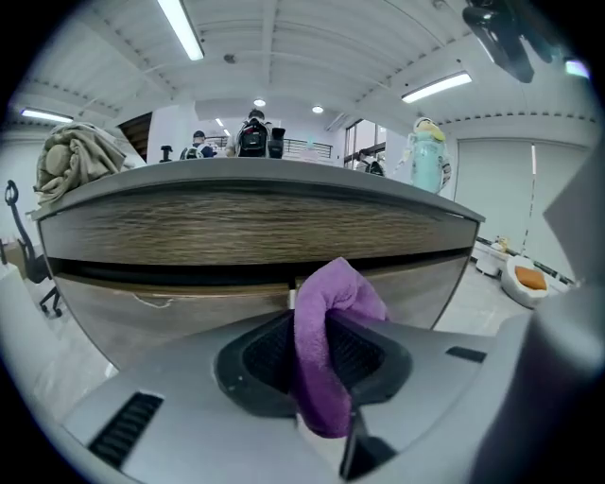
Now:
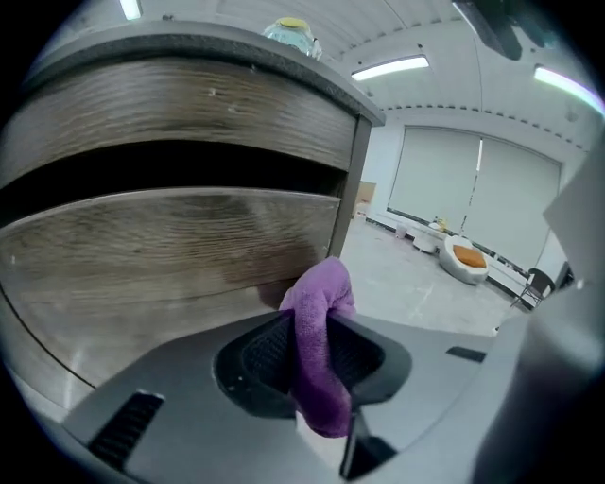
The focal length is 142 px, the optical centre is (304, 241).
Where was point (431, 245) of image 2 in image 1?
[494, 267]
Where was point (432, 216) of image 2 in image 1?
[494, 235]
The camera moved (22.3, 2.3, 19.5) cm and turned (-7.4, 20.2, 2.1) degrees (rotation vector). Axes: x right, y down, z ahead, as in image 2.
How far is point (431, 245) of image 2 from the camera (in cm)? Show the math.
Match in image 1: (494, 267)
Lens distortion: too large to triangulate
Estimated depth ≈ 200.0 cm
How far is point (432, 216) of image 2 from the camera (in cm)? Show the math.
Match in image 1: (494, 235)
Lens distortion: too large to triangulate
Estimated depth ≈ 243.0 cm
